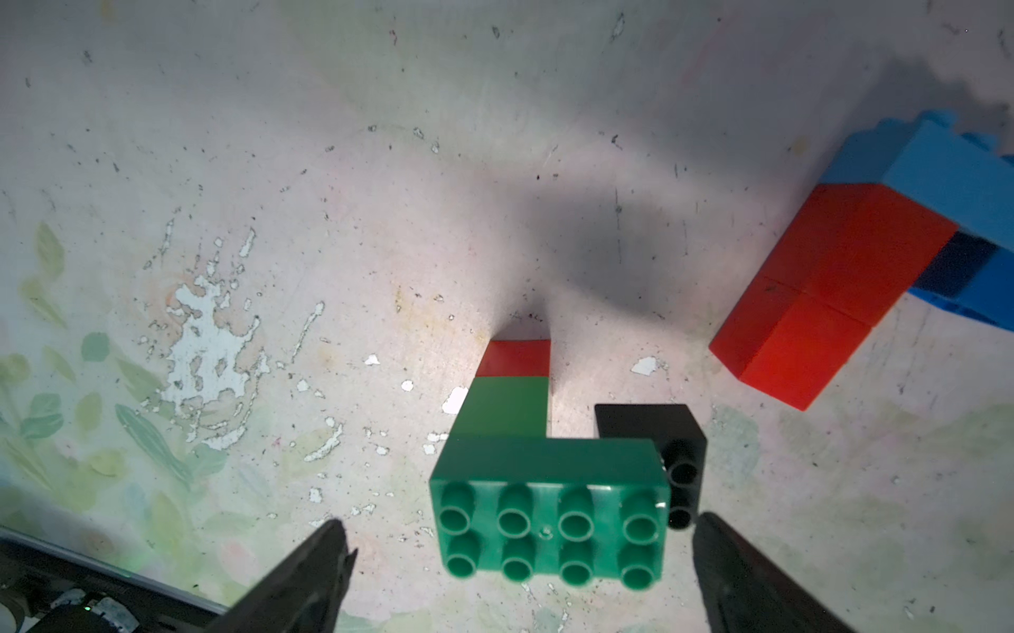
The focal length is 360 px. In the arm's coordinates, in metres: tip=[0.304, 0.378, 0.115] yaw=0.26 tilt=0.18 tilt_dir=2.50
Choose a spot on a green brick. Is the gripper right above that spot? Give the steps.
Green brick: pixel (523, 495)
Spot straight below the gripper: (514, 530)
Offset right in the picture ≈ 0.002 m
Offset up in the picture ≈ 0.017 m
Picture right, in the arm's axes = (cos(yaw), sin(yaw)) = (cos(0.26), sin(0.26)) = (0.966, 0.257)
Picture up, in the arm's axes = (-sin(yaw), cos(yaw)) = (-0.257, 0.966)
Move = offset right × picture right + offset up × picture up = 0.002 × (0.966, 0.257) + 0.017 × (-0.257, 0.966) = (-0.002, 0.017) m
Goal = tip + move = (0.304, 0.378) + (-0.002, 0.017) = (0.302, 0.395) m
Distance to move = √((-0.002)² + 0.017²) = 0.017 m
Lined up (within 0.02 m)? 0.017 < 0.02, so yes
